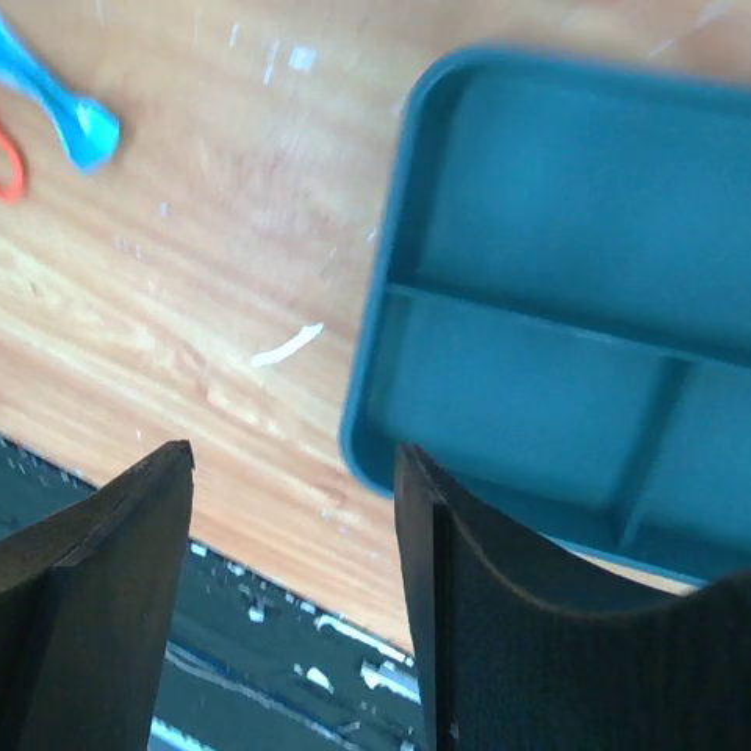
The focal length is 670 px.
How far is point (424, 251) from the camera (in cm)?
24.5
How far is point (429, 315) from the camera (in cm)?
25.3
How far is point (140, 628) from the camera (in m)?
0.105
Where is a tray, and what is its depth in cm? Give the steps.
Position in the image: (676, 324)
Opposite edges: (651, 570), (732, 87)
Size in the image = √((732 − 651)² + (570 − 87)²) = 490 px
True size ≈ 15.9 cm
Distance from the camera = focal length × true size / size in the image = 670 × 15.9 / 490 = 21.7 cm
